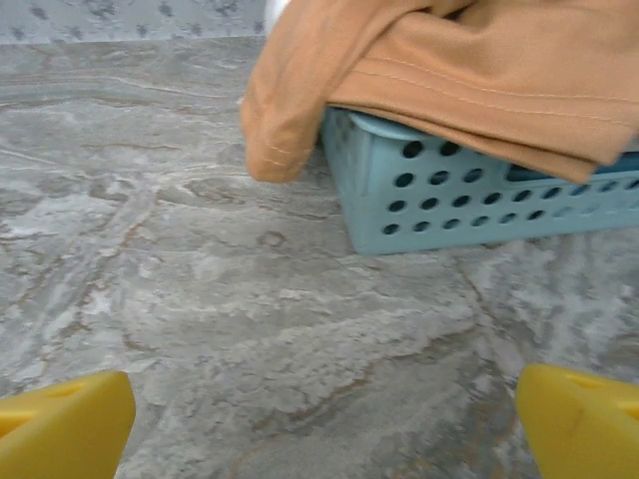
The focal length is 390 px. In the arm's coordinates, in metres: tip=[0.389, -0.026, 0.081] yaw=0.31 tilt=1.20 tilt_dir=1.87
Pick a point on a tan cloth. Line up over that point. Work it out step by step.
Tan cloth: pixel (529, 82)
Where the gripper would land: (319, 460)
Gap right in the image ≈ 0.063 m
Gap up in the image ≈ 0.079 m
Image right, in the arm's axes = (cos(yaw), sin(yaw)) = (cos(0.31), sin(0.31)) = (0.952, 0.305)
Image up, in the arm's axes = (-sin(yaw), cos(yaw)) = (-0.305, 0.952)
Move = gap right * image right + gap up * image up = 0.063 * (0.952, 0.305) + 0.079 * (-0.305, 0.952) = (0.036, 0.094) m
New position = tip + move = (0.389, -0.026) + (0.036, 0.094) = (0.425, 0.068) m
Length of the move = sqrt(0.036^2 + 0.094^2) = 0.101 m
Lined up before moving (within 0.02 m)? 0.101 >= 0.02, so no
